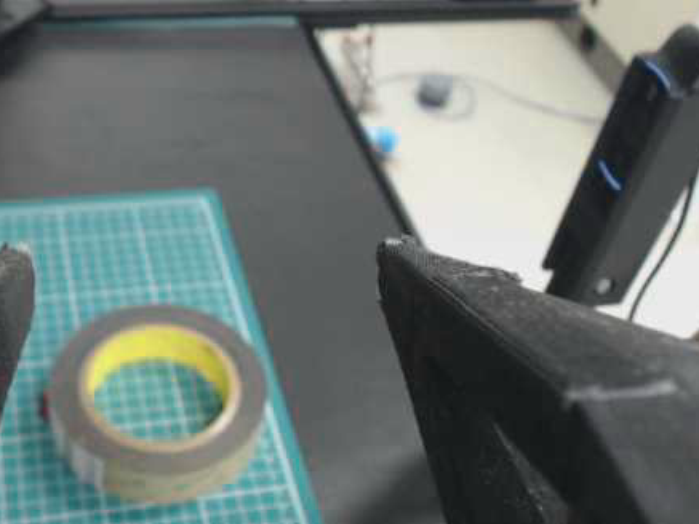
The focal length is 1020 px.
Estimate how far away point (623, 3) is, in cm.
216.6
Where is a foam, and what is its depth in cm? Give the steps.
Pixel: (155, 459)
Edge pixels: (45, 404), (266, 404)
Size in the image = 266 - 45 = 221 px
Physical size ≈ 11.6 cm
Depth = focal length * physical size / size in the image = 1020 * 11.6 / 221 = 53.5 cm
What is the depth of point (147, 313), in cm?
58.4
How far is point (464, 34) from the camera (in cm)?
243.8
